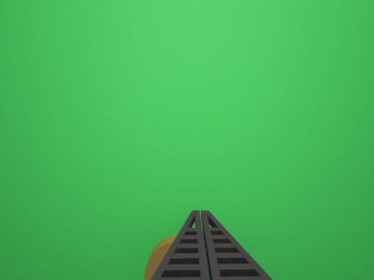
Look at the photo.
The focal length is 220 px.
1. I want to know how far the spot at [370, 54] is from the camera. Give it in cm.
The depth is 18.5 centimeters.
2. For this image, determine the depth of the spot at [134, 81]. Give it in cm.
The camera is 17.0 centimeters from the spot at [134, 81].
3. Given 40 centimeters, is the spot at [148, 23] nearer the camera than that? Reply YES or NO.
YES
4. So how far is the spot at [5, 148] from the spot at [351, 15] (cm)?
It comes to 29.9 centimeters.
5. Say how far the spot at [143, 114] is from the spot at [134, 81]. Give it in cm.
It's about 2.8 centimeters.
